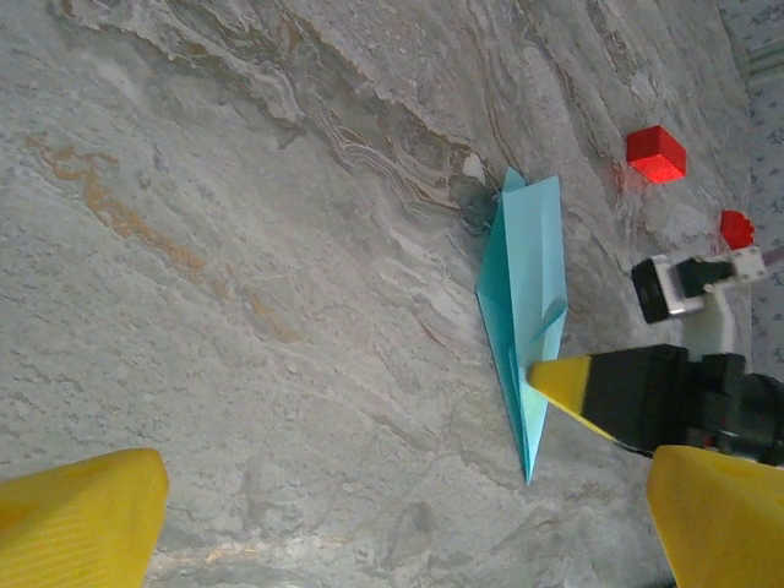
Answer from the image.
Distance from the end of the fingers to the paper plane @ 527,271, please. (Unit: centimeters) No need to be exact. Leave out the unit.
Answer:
24
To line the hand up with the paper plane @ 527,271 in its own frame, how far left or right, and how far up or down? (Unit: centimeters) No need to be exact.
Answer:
right 8, down 5
